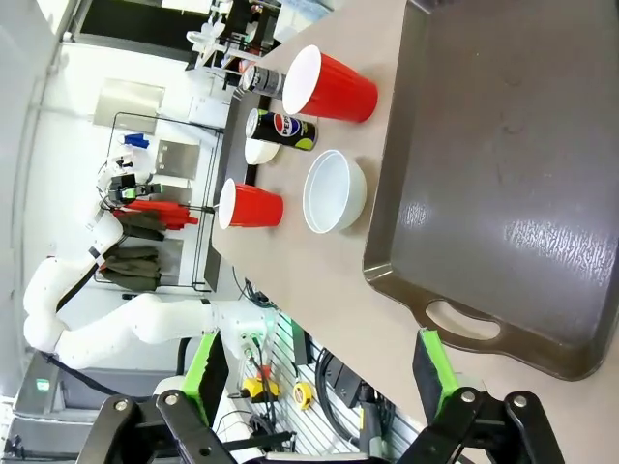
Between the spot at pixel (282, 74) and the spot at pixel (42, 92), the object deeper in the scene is the spot at pixel (42, 92).
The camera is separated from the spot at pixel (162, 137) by three hundred ninety-eight centimetres.
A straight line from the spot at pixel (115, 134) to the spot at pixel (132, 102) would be forty-five centimetres long.
